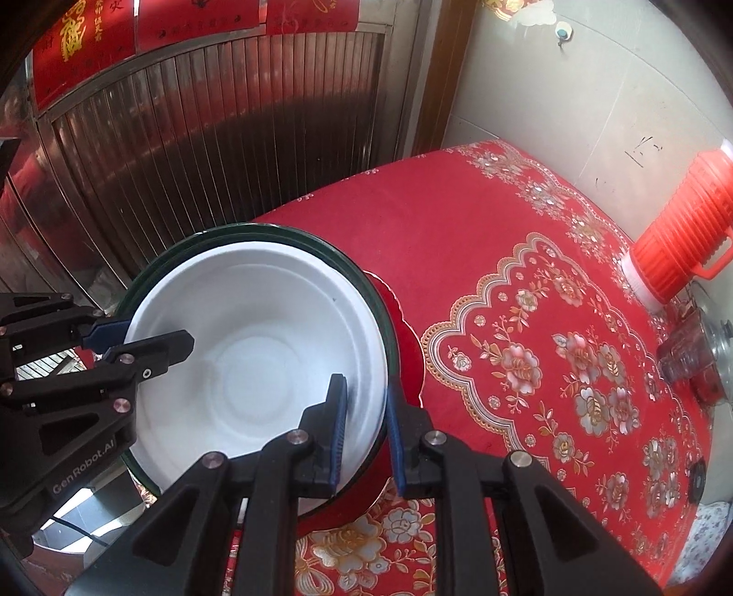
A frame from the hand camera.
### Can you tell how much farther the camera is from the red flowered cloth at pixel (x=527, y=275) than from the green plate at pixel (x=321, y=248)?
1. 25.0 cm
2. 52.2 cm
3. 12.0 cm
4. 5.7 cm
3. 12.0 cm

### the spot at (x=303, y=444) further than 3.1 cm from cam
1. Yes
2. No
1. Yes

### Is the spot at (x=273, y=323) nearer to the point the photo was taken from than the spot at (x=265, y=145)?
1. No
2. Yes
2. Yes

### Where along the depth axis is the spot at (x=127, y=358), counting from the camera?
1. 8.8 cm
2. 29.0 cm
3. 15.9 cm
1. 8.8 cm

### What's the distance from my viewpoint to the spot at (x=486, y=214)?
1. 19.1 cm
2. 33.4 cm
2. 33.4 cm

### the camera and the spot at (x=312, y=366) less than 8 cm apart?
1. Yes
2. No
2. No

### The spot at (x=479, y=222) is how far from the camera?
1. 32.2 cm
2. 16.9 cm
1. 32.2 cm

